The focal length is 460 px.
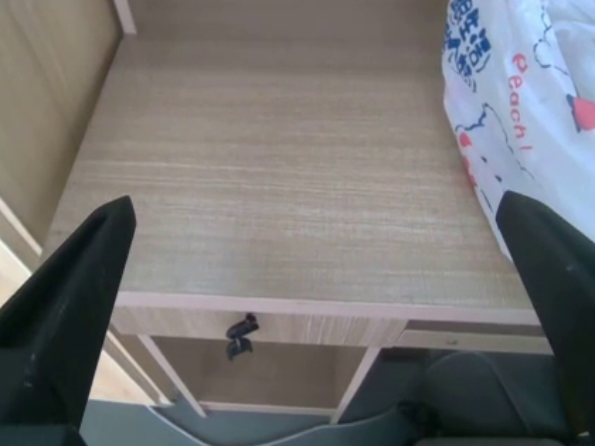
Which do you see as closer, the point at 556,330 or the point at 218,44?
the point at 556,330

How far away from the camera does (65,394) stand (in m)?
0.086

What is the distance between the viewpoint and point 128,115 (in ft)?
1.512

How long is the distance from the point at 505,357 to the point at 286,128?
863 mm

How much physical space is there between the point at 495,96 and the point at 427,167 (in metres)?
0.084

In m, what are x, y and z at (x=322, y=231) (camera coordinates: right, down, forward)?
(0.021, 0.007, 0.398)

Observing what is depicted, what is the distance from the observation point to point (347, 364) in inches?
28.94

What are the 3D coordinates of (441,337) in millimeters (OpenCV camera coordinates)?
(143, 115, 470)

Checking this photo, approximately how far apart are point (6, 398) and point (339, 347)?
0.841m

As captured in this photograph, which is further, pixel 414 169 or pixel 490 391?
pixel 490 391

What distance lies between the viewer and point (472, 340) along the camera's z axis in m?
0.476

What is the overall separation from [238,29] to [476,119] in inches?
11.14

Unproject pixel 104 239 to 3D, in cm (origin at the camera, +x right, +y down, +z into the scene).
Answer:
(-4.6, 0.4, 10.7)

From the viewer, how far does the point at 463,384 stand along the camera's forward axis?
3.352 feet

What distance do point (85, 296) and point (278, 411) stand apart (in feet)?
2.985

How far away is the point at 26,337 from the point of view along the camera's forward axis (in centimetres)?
8.4

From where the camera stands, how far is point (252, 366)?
90.6cm

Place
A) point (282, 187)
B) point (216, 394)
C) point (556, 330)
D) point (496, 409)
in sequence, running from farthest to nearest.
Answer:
point (496, 409)
point (216, 394)
point (282, 187)
point (556, 330)

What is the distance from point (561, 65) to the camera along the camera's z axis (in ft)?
1.109

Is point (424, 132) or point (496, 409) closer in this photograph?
point (424, 132)

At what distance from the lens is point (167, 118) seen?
0.460 metres

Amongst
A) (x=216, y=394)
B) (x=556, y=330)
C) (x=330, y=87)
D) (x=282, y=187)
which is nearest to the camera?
(x=556, y=330)

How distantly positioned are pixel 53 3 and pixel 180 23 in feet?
0.532
